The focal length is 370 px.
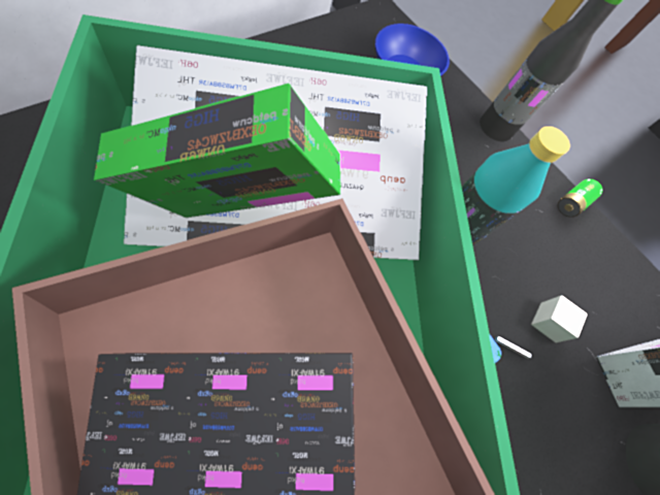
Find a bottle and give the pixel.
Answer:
(509,182)

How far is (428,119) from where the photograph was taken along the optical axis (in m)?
0.451

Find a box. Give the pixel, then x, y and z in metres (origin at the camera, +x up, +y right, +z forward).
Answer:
(224,156), at (0.060, -0.069, 0.240)

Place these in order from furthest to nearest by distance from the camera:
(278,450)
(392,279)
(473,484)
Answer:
1. (392,279)
2. (473,484)
3. (278,450)

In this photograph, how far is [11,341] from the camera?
0.287 m

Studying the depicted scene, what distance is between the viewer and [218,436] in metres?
0.234

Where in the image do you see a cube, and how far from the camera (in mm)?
(559,320), 439 mm

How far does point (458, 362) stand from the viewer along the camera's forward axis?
35.3cm

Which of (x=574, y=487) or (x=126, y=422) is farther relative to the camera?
(x=574, y=487)

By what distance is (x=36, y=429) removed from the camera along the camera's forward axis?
0.228m

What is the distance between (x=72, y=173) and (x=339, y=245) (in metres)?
0.274

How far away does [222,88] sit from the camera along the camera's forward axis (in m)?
0.379

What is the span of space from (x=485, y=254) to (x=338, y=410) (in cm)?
35.3

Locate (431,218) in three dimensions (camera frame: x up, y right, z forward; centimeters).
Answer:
(3.4, 11.8, 42.7)

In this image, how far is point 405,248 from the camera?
41.2cm

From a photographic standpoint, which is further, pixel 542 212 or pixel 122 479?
pixel 542 212

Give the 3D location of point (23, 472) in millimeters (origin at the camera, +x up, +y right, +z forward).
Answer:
(-191, -260, 311)

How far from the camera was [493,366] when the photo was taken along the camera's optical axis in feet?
1.027

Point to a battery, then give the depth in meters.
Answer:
(580, 198), 0.531 meters

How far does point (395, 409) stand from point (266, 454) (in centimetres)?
13.4

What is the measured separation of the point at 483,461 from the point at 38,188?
43.8 cm
